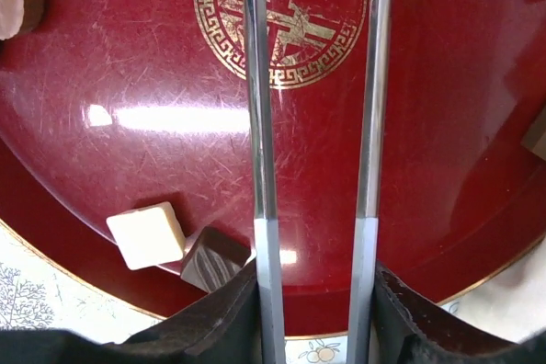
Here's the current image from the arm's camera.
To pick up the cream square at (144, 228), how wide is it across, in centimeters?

Maybe 3.0 cm.

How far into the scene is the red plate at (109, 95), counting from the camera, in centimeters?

Approximately 17.2 cm.

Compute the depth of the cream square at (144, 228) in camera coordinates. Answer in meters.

Looks like 0.178 m.

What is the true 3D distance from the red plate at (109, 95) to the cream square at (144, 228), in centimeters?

roughly 6.0 cm

